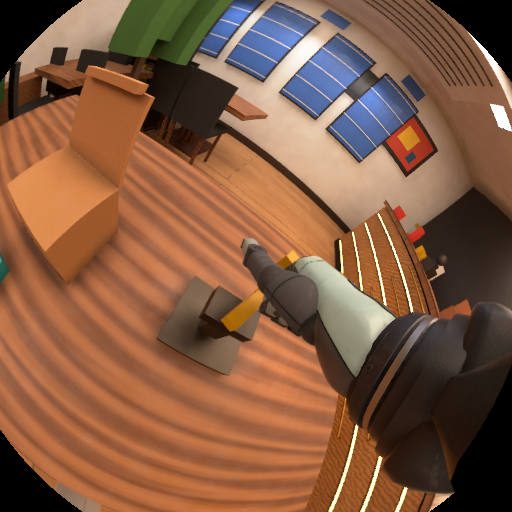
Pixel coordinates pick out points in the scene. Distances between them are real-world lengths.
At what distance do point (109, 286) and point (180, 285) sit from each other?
0.131 metres

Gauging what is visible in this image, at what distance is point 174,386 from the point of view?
222 mm

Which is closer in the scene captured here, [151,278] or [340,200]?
[151,278]

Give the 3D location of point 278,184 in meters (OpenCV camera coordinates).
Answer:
(0.335, -1.065, 2.623)

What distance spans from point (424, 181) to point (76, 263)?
12.846ft

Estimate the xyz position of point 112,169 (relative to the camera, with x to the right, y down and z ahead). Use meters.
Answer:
(-0.207, -0.125, 0.192)

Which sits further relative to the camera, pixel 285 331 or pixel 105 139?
pixel 285 331

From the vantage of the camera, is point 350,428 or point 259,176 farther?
point 259,176

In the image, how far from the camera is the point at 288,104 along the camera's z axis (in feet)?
6.977

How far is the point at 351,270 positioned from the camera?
2.039m

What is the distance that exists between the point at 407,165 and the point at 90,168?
3536mm

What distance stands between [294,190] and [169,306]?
2.922m

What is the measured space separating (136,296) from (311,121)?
305.3 centimetres

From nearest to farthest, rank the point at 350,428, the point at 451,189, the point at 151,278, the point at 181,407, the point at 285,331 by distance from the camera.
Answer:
1. the point at 181,407
2. the point at 151,278
3. the point at 285,331
4. the point at 350,428
5. the point at 451,189

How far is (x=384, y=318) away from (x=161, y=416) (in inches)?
12.47

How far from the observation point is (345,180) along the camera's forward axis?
268.7cm

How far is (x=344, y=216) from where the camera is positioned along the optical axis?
3.131 meters

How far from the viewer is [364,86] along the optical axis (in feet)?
4.996

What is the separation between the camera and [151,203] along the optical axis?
1.181ft

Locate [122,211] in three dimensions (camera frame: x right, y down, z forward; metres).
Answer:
(-0.275, -0.092, 0.308)

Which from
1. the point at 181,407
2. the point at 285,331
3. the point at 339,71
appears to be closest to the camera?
the point at 181,407

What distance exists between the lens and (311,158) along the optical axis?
2634 millimetres

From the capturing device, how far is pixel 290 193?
270.0 centimetres
